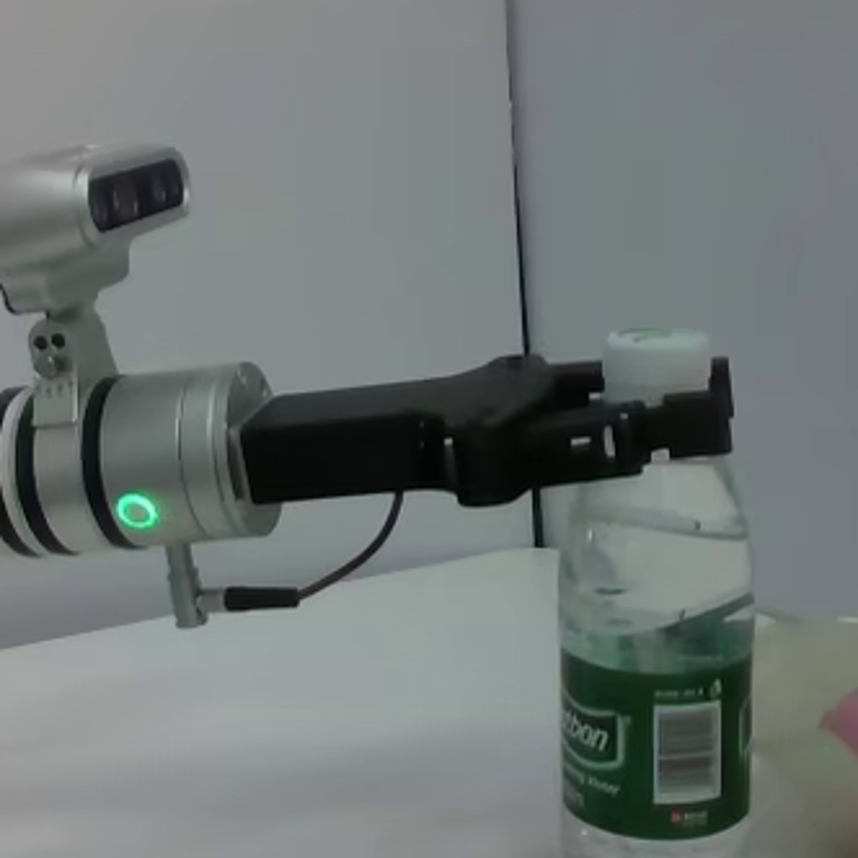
- Okay, and how long is the bottle cap at (649, 365)? Reply in plain English.
- 3.1 centimeters or so.
- the depth at the bottle cap at (649, 365)? Reply in plain English.
- I'd say 45.7 centimeters.
- Quick one: is the bottle cap at (649, 365) under 1 centimeter wide? Write 1 for yes and 0 for no.
- 0
